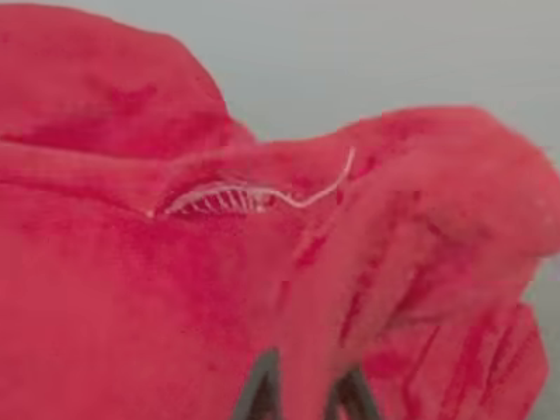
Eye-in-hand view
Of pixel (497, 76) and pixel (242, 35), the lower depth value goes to pixel (497, 76).
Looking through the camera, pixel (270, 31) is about 17.2 inches away.
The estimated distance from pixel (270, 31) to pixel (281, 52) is 0.6 inches.
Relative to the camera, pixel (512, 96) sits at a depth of 15.4 inches.
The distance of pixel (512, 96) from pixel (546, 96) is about 0.7 inches.
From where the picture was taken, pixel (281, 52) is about 17.4 inches away.
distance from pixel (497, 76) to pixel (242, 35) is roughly 6.2 inches
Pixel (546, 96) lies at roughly 15.0 inches from the camera.
